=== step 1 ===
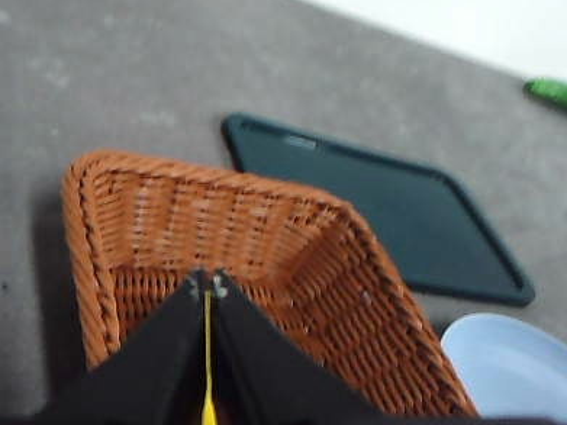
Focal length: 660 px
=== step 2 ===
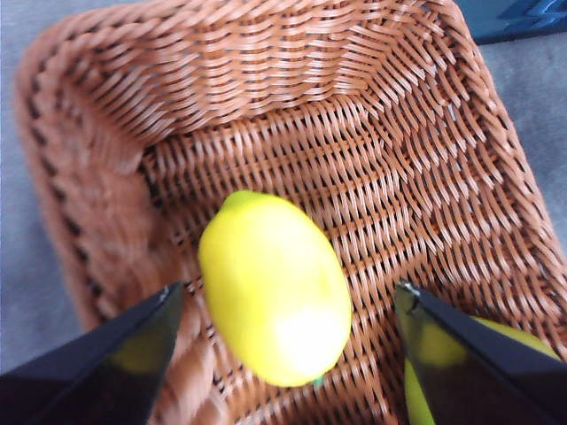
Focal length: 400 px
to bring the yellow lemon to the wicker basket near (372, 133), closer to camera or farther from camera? Farther
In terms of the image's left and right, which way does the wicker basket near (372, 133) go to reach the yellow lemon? Left
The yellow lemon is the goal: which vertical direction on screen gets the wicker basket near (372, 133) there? Down
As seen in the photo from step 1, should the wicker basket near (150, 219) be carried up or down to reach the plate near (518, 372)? Down
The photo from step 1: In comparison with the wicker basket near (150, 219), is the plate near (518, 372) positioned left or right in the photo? Right
